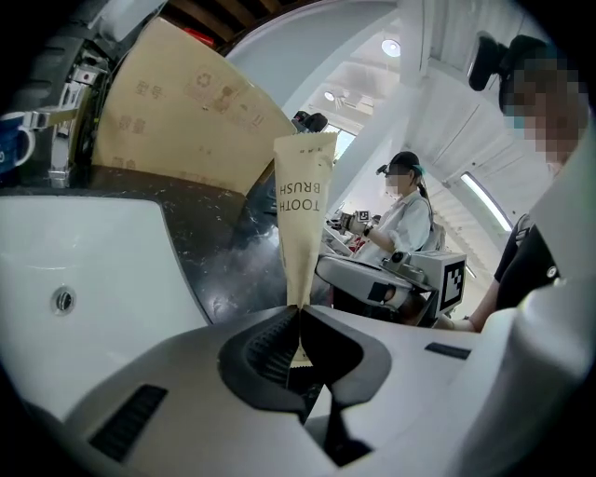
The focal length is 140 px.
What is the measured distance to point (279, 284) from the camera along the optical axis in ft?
0.74

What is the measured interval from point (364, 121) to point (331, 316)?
18.920 feet

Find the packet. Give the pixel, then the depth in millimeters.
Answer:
(304, 213), 101 millimeters

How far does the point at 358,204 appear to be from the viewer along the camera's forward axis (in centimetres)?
454.3

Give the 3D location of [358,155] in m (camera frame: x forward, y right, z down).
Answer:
(1.118, 0.555, -0.753)

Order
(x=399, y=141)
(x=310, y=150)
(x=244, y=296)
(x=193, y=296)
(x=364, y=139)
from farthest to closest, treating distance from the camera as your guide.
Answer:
(x=399, y=141) → (x=364, y=139) → (x=244, y=296) → (x=193, y=296) → (x=310, y=150)

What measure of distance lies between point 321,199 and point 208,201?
0.997ft

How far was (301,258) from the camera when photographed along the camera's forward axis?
0.10 metres

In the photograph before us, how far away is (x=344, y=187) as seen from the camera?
1205mm

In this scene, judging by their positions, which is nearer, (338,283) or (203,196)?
(338,283)

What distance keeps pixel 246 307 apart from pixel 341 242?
1.05 metres

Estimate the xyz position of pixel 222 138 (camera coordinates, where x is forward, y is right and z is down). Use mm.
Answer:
(295, -199, -259)

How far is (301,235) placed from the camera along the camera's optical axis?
10.1 centimetres

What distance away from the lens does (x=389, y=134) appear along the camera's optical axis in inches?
39.88

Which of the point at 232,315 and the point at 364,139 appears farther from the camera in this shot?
the point at 364,139

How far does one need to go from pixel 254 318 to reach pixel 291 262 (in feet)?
0.15

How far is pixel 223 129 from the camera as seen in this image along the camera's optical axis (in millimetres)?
280

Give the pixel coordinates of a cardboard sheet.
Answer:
(176,113)

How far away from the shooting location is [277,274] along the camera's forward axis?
245 mm
